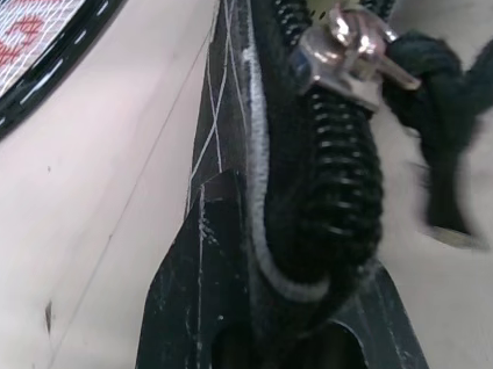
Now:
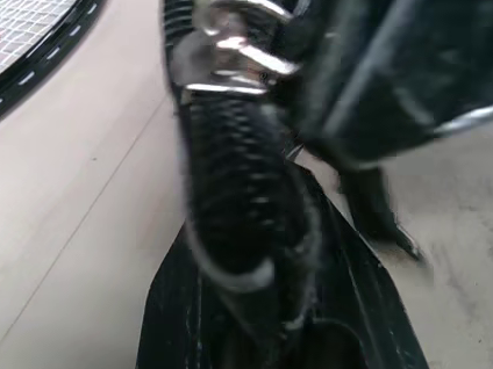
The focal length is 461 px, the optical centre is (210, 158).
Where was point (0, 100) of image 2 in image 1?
[84, 31]
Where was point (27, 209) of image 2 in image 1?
[124, 109]
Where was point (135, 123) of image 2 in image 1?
[204, 16]
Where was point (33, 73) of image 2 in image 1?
[107, 2]
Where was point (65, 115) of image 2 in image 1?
[142, 30]
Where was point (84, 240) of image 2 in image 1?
[176, 118]
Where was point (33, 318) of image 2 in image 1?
[145, 185]
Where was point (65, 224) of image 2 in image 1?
[158, 111]
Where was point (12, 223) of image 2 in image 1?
[114, 123]
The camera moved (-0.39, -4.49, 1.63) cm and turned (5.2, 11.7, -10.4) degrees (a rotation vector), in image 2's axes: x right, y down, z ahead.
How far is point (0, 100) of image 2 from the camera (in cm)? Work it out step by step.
Same point in image 1: (84, 31)
Lens distortion: small
Corrected for the turn = (84, 31) rotated by (-5.2, -11.7, 10.4) degrees = (4, 37)
Disparity in y = 37 - 100 = -63 px
Pixels from centre = 37 - 158 = -121 px
Depth = (focal length * move down - pixels from centre * move ahead) / disparity = (461 * (-4.49) - (-121) * 1.63) / (-63) = (-2069.89 - (-197.23)) / (-63) = -1872.66 / (-63) = 29.7 cm
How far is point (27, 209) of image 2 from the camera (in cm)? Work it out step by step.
Same point in image 1: (124, 109)
Lens distortion: small
Corrected for the turn = (124, 109) rotated by (-5.2, -11.7, 10.4) degrees = (30, 125)
Disparity in y = 125 - 209 = -84 px
Pixels from centre = 125 - 158 = -33 px
Depth = (focal length * move down - pixels from centre * move ahead) / disparity = (461 * (-4.49) - (-33) * 1.63) / (-84) = (-2069.89 - (-53.79)) / (-84) = -2016.1 / (-84) = 24.0 cm
